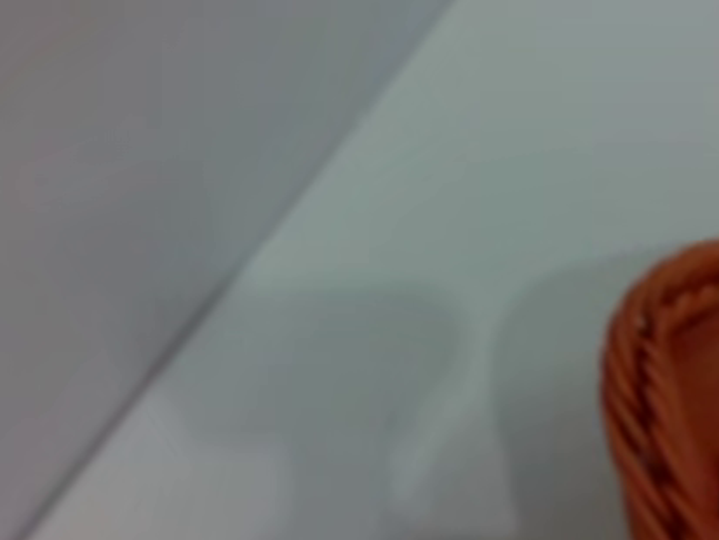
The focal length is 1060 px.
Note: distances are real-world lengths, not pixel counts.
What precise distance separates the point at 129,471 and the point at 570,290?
6.89 inches

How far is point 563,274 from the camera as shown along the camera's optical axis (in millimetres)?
380

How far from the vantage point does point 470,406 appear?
14.69 inches

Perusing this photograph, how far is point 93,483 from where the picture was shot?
0.40 m

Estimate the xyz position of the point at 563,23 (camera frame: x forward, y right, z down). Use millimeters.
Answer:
(421, 81, -99)

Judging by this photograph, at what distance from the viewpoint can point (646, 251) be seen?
0.38 meters

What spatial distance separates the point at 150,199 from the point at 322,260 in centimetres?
8.8

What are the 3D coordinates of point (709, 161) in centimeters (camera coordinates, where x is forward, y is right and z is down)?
(38.3, 12.6, -3.9)

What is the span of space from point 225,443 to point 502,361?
10.6 centimetres

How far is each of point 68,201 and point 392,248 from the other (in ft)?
0.44

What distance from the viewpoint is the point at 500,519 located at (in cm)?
35.8

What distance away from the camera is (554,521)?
0.35 meters

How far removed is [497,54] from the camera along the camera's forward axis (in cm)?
42.3

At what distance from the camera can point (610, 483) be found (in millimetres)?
355

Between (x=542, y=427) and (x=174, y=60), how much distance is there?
17.3 cm

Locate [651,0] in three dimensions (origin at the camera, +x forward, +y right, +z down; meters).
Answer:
(0.414, 0.115, -0.106)

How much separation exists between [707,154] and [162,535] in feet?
0.79

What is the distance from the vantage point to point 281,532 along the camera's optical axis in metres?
0.38
